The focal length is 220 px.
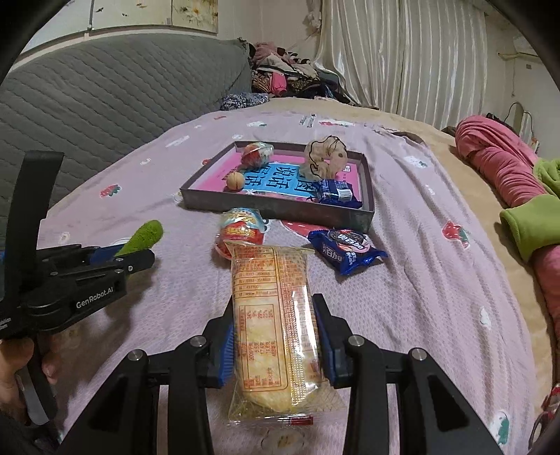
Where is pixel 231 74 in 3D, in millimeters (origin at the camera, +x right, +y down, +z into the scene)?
(-325, -1185, 1127)

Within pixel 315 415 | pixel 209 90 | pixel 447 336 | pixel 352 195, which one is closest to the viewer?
pixel 315 415

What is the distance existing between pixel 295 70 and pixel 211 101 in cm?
104.6

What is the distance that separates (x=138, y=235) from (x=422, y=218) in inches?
15.66

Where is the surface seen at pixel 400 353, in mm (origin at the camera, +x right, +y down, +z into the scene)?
(51, 45, 70)

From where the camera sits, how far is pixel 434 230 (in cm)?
27.3

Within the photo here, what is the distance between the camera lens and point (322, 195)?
0.30 meters

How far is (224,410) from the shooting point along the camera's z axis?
122 millimetres

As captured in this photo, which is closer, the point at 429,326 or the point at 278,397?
the point at 278,397

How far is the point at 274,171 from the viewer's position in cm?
41.1

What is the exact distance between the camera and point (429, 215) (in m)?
0.30

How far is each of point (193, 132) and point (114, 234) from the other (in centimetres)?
53.3

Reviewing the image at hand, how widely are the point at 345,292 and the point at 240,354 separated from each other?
0.481 feet

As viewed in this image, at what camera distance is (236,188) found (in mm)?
355

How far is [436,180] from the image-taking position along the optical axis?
15.85 inches

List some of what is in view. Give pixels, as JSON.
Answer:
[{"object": "clear yellow bread packet", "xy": [274, 315]}, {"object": "hair tie", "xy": [144, 236]}]

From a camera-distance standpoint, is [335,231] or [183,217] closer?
[335,231]

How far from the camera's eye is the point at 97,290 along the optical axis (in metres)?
0.10
